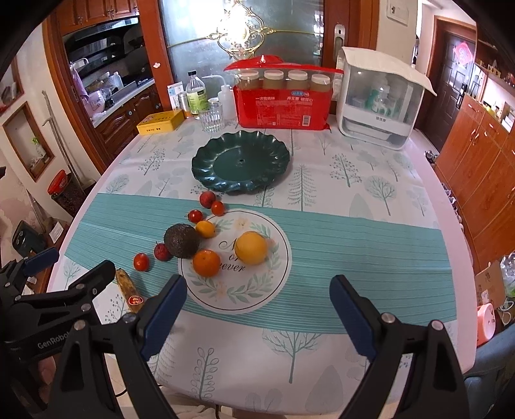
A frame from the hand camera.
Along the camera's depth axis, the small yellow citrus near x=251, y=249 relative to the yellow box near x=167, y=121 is closer.
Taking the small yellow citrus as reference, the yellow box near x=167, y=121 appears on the left side in the photo.
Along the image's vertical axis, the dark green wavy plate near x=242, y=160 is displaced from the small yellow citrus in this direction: up.
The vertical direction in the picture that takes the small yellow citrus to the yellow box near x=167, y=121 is up.
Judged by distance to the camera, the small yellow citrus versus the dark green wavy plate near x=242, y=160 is closer.
